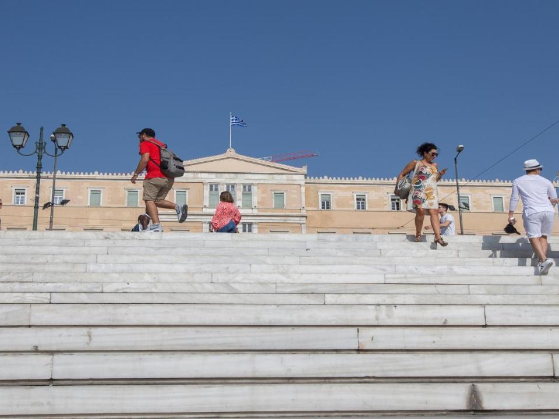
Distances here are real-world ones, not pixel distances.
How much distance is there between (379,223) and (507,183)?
12.1 m

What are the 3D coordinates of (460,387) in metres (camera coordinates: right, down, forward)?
(1.33, 1.31, 4.51)

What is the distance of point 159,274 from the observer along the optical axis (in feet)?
21.6

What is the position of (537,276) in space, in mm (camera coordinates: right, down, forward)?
(3020, 783, 7269)

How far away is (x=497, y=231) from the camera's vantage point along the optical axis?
53.6 metres

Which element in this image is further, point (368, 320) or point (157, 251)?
point (157, 251)

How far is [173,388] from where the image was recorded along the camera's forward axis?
4.33 metres

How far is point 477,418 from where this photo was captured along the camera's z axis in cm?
436

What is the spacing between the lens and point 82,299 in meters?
5.75

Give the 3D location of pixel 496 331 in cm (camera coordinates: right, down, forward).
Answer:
(182, 103, 518)

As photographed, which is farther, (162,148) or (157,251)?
(162,148)

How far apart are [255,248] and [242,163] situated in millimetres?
46479

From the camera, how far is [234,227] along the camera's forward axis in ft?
34.6

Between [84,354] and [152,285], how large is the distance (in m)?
1.63

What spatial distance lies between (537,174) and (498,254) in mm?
1180

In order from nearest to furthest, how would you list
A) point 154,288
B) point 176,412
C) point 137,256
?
1. point 176,412
2. point 154,288
3. point 137,256

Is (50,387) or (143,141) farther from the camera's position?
(143,141)

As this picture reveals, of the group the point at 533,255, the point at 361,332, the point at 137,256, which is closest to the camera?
the point at 361,332

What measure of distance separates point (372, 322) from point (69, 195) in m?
49.8

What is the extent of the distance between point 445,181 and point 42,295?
51.4 metres

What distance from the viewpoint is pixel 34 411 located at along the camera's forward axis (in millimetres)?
4145

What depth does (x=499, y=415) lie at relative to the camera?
14.5ft

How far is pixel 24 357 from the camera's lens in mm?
4459
